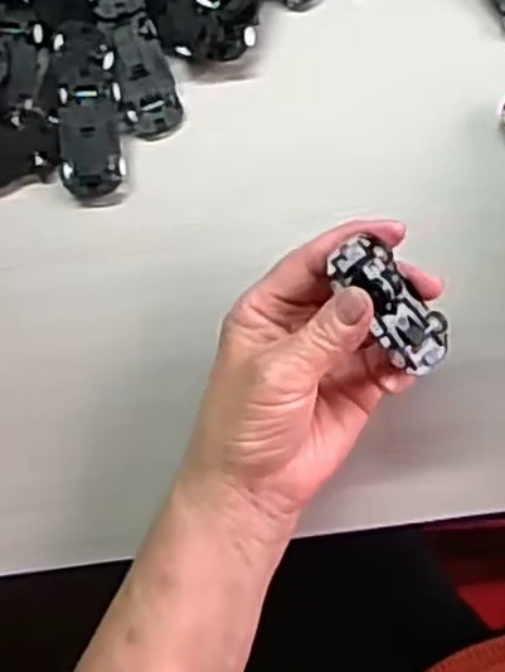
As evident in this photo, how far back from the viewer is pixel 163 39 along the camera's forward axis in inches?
18.82

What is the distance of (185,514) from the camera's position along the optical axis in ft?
1.30

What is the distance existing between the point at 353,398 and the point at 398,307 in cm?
5.3

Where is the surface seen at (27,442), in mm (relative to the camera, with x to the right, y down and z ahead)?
(-111, 52, 490)

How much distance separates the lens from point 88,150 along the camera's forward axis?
1.547ft

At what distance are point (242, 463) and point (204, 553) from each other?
4.1cm

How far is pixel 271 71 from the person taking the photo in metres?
0.49

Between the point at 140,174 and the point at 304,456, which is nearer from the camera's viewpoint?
the point at 304,456

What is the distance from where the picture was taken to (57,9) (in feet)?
1.58

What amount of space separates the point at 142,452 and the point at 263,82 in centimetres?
20.1

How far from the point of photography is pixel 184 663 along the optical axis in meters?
0.39

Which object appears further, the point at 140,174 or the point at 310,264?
the point at 140,174

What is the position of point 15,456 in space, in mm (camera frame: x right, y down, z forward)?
(-117, 59, 493)

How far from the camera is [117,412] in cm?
47.2

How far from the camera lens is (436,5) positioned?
47.3cm

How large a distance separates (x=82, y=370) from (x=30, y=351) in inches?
1.16

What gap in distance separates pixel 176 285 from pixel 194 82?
0.11 meters

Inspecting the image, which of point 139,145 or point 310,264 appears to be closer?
point 310,264

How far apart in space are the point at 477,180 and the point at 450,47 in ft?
0.25

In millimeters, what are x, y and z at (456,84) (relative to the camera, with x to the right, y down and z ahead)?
(107, -132, 467)

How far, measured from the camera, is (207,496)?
39.3cm
